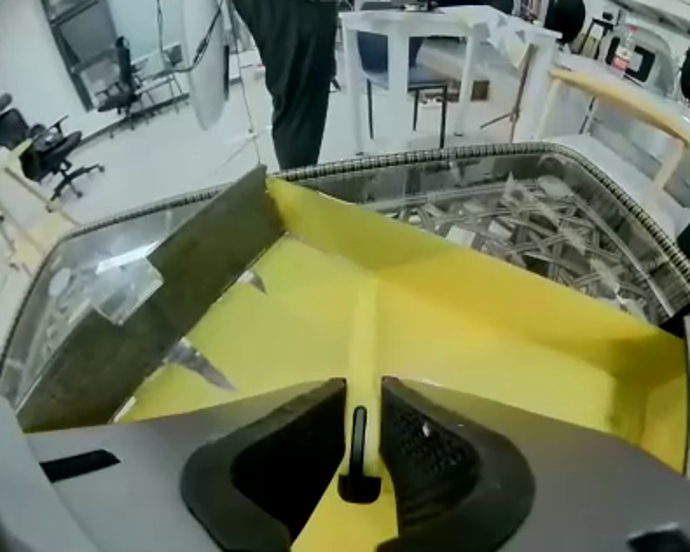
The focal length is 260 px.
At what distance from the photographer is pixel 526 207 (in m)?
0.191

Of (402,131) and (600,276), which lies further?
(402,131)

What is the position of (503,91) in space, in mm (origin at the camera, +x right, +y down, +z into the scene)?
(1448, -1669, 1830)

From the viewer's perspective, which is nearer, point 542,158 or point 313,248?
point 313,248

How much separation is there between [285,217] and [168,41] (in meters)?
4.382

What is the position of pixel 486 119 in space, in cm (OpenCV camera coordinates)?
(106.4, -116.9, 162.5)

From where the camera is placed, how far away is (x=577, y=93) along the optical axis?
1.060 m

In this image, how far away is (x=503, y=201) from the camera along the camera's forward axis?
0.648 ft

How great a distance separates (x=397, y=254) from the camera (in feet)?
0.448

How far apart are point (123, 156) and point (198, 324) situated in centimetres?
310.8

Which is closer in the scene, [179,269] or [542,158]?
[179,269]

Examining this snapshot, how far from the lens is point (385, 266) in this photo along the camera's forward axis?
142mm

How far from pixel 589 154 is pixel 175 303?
1.789 m

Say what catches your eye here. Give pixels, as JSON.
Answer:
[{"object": "utility knife", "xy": [360, 331]}]

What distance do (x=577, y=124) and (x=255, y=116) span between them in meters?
2.462

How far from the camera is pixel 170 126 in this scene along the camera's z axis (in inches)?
88.93

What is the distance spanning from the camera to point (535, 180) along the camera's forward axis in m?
0.206

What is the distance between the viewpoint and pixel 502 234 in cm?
18.1
